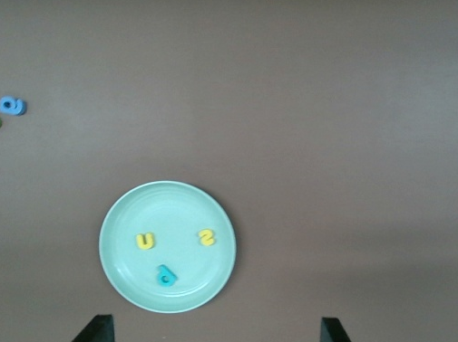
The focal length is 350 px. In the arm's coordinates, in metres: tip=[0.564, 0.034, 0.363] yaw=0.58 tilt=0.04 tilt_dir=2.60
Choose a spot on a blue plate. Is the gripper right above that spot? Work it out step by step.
Blue plate: pixel (167, 236)
Going straight down, the gripper lands at: (238, 217)
Offset right in the picture ≈ -0.108 m
Offset up in the picture ≈ -0.027 m
Picture right, in the arm's axes = (cos(yaw), sin(yaw)) = (cos(0.58), sin(0.58)) = (0.836, 0.548)
Picture up, in the arm's axes = (-sin(yaw), cos(yaw)) = (-0.548, 0.836)
Move = offset right * picture right + offset up * picture up = -0.108 * (0.836, 0.548) + (-0.027) * (-0.548, 0.836) = (-0.075, -0.082) m
Goal = tip + move = (0.564, 0.034) + (-0.075, -0.082) = (0.489, -0.048) m
Length of the move = sqrt((-0.075)^2 + (-0.082)^2) = 0.111 m
Lined up (within 0.02 m)? 0.111 >= 0.02, so no
